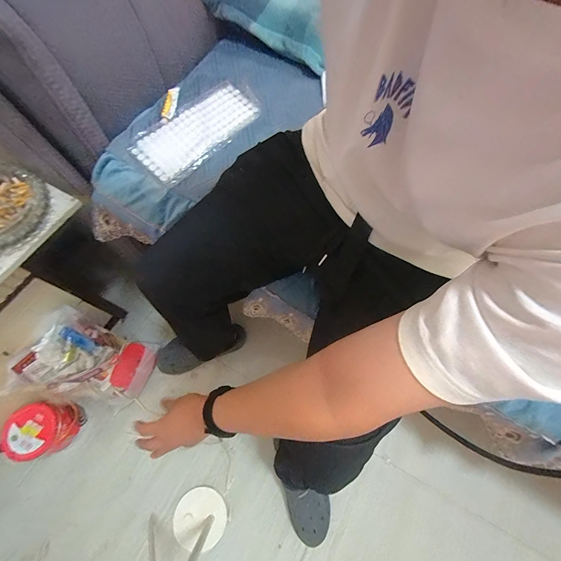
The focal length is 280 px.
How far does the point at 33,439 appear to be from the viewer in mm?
699

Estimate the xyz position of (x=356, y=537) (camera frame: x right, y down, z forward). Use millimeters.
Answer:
(203, 685, 747)

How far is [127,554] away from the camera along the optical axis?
0.731 m

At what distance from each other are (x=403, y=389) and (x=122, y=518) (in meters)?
0.916

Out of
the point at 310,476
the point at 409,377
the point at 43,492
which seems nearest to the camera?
the point at 409,377

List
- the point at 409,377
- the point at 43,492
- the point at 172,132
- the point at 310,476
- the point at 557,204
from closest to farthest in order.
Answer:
the point at 557,204 → the point at 409,377 → the point at 172,132 → the point at 310,476 → the point at 43,492

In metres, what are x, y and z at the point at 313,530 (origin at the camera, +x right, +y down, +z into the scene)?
(0.084, 0.634, 0.710)

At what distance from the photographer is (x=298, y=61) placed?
717mm

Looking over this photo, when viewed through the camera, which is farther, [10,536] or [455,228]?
[10,536]

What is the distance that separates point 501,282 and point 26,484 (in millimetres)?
1164

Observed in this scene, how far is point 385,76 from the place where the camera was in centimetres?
19.4

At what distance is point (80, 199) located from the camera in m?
0.573

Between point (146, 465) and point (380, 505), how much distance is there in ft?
2.190

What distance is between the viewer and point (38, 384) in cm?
64.8

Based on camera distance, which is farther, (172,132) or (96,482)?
(96,482)

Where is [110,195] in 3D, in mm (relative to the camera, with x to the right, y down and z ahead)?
(-346, -174, 571)

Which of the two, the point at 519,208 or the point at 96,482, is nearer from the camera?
the point at 519,208

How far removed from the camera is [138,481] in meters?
0.790

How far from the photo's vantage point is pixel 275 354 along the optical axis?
2.923 feet

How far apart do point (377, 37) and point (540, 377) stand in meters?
0.236

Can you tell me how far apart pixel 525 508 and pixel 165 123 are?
4.392ft

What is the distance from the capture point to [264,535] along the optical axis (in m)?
0.741

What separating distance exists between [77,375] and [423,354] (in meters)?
0.772
